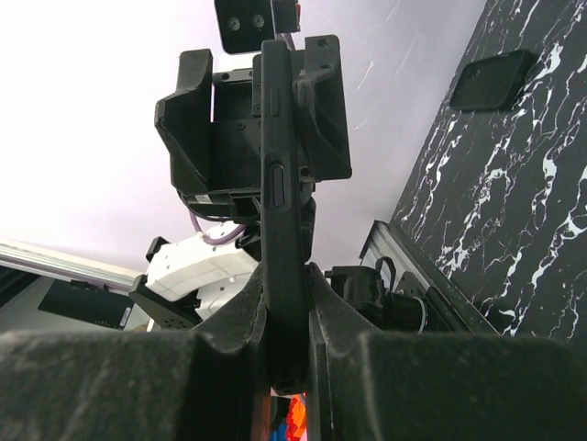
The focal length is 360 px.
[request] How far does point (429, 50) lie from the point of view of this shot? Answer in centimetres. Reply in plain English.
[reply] Looking through the camera, point (429, 50) is about 66.5cm away.
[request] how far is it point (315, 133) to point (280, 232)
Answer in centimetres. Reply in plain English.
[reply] The vector from point (315, 133) to point (280, 232) has a length of 7.1cm.
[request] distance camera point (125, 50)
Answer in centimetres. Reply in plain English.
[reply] In camera coordinates, point (125, 50) has a depth of 64.4cm.
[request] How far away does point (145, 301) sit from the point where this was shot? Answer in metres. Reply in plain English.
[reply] Relative to the camera, point (145, 301) sits at a depth of 0.474m.
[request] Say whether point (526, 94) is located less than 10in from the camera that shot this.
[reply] Nope
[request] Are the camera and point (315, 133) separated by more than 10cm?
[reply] Yep
